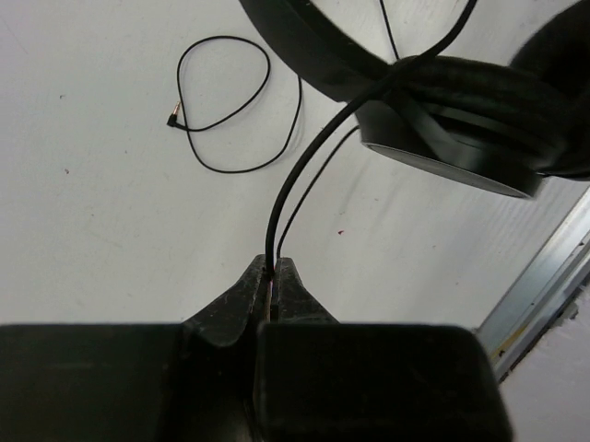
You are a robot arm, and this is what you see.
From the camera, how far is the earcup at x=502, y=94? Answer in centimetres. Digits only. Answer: 10.5
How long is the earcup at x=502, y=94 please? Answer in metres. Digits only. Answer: 0.051
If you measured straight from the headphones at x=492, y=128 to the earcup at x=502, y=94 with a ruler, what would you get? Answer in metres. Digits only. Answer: 0.010
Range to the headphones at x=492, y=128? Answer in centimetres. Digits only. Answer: 11.0
